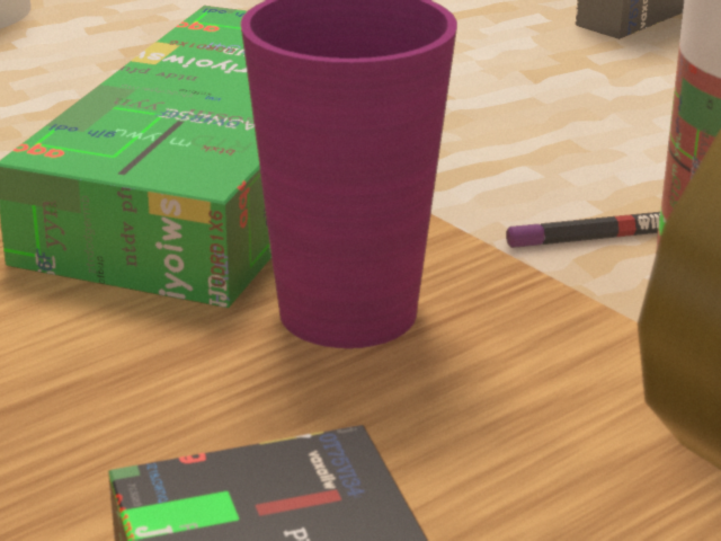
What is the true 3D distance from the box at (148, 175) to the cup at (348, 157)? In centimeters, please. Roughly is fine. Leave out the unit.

9

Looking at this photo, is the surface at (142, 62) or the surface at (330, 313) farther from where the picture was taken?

surface at (142, 62)

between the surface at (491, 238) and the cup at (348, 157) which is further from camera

surface at (491, 238)

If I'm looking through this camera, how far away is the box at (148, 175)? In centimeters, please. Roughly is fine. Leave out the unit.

54

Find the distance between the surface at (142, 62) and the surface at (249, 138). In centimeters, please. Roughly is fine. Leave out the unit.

9

